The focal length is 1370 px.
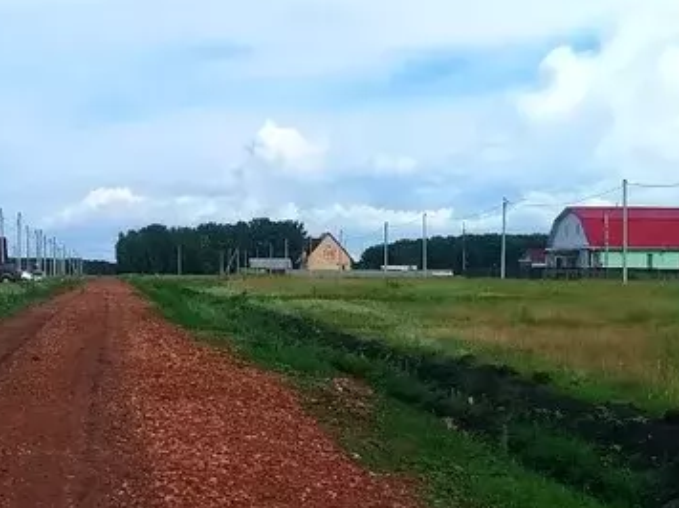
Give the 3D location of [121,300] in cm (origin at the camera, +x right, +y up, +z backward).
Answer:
(-959, -207, -5960)

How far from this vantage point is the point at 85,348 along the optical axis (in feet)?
88.3

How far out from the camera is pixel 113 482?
10923mm

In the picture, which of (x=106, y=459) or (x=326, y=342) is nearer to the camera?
(x=106, y=459)

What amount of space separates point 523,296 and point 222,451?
1794 inches

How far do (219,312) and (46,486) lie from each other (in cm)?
3631

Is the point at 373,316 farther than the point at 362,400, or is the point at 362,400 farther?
the point at 373,316

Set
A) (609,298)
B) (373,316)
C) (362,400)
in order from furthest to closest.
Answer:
(609,298), (373,316), (362,400)

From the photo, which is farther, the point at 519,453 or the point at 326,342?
the point at 326,342

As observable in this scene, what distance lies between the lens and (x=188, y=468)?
1171 centimetres

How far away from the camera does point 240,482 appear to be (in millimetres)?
11163

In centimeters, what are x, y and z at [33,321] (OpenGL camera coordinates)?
(-884, -197, -3887)

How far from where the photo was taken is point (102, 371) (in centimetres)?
2152

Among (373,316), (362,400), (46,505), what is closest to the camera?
(46,505)

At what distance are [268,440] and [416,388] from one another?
21.1 ft

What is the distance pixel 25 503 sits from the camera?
32.4ft

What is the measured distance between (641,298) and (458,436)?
39752 millimetres

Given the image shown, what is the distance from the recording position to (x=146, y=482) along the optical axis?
1095 cm

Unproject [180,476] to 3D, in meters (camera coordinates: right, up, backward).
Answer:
(-1.32, -1.85, -11.30)

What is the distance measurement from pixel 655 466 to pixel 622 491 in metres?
0.86

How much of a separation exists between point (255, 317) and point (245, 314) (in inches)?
112

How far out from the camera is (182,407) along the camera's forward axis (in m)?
16.5

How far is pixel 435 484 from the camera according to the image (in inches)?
461
